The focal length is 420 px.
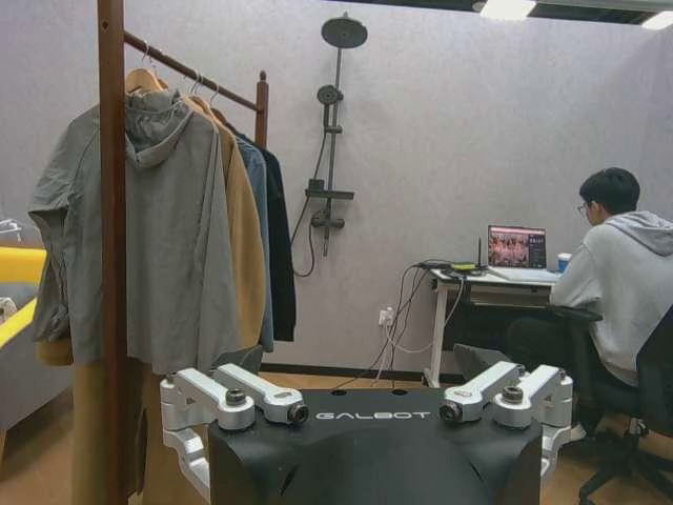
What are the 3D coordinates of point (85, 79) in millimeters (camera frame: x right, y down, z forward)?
(-1443, -1016, 2339)

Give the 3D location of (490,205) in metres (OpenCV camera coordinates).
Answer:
(0.882, -0.309, 2.436)

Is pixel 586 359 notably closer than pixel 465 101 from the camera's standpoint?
Yes

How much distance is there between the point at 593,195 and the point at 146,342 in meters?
1.698

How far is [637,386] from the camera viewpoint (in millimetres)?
1466

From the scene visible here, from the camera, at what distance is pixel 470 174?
7.917 ft

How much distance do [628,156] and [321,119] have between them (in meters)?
1.796

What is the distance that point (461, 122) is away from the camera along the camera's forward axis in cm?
237.7

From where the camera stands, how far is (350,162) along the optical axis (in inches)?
94.36

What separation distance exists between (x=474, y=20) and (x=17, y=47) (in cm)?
256.0

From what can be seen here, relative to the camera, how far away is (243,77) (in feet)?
7.663

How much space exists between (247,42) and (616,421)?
2.729 metres

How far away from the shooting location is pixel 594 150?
2404 mm

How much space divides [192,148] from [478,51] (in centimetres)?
199.9

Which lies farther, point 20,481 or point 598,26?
point 598,26

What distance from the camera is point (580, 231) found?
2452 millimetres

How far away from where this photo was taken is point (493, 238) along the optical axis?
224.9cm

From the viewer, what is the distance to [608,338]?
1501 mm

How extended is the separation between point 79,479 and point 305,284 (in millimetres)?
1541

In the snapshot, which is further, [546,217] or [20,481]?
[546,217]

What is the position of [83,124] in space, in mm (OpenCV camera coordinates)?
(-623, -325, 1002)
